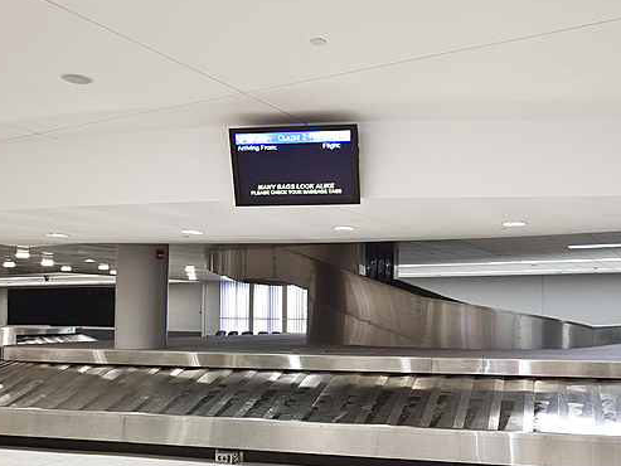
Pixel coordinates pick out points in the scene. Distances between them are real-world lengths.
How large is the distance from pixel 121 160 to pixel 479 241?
318 inches

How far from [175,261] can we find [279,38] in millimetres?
14713

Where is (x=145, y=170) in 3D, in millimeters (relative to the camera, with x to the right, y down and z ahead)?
(-1596, -596, 6678)

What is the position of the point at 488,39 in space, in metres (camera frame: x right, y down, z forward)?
(1.17, -1.25, 4.02)

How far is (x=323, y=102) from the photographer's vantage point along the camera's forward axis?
17.9 ft

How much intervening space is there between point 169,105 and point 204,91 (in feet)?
1.86

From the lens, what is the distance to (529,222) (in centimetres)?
684

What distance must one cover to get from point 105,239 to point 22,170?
2.38m

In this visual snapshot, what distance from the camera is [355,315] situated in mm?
10595

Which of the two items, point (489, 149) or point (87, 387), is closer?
point (489, 149)

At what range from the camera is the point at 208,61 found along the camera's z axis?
4.75 meters

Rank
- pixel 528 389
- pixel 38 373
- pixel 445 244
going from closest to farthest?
1. pixel 528 389
2. pixel 38 373
3. pixel 445 244

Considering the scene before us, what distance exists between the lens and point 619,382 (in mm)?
6690

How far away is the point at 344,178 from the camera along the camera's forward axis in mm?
5748

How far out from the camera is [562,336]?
10.9 meters

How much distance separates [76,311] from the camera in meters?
38.5

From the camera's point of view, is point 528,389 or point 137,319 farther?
point 137,319

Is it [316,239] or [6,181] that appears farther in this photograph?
[316,239]

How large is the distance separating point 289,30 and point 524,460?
14.9 feet

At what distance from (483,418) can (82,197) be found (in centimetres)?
482

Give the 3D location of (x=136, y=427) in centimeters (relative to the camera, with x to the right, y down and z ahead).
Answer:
(-205, 237, 776)

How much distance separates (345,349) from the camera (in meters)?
9.68

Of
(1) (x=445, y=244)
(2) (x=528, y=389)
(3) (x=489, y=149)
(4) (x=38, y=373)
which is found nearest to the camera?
(3) (x=489, y=149)
